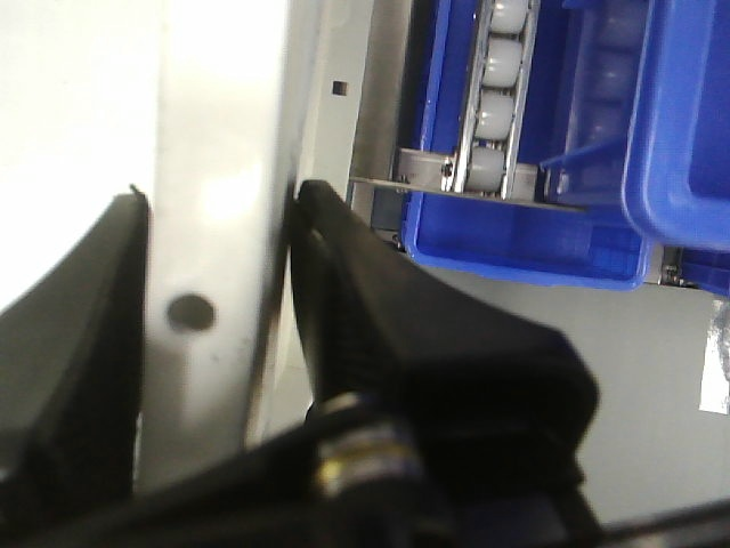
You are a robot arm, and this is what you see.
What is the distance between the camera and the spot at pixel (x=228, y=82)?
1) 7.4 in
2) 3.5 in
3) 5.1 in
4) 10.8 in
2)
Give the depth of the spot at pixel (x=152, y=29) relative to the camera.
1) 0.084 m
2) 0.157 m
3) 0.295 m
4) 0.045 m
3)
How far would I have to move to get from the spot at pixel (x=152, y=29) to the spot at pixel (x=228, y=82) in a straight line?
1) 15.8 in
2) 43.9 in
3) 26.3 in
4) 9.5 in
4)
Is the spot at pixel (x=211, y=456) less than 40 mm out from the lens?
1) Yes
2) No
2)
